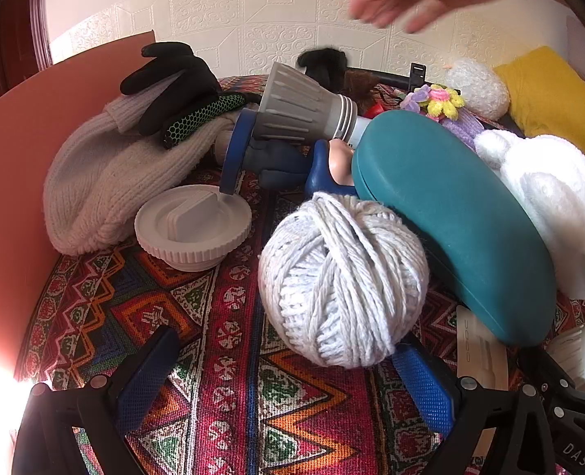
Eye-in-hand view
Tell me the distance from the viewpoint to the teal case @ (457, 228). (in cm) Close to 8.5 centimeters.
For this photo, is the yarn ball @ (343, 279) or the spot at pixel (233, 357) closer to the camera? Closer: the yarn ball @ (343, 279)
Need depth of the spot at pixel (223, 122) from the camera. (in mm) It's roughly 182 millimeters from the lens.
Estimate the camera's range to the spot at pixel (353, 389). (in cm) About 8.5 centimeters from the camera.
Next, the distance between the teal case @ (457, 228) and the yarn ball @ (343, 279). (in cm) They're about 5.7 centimeters apart.
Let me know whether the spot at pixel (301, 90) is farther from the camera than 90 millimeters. yes
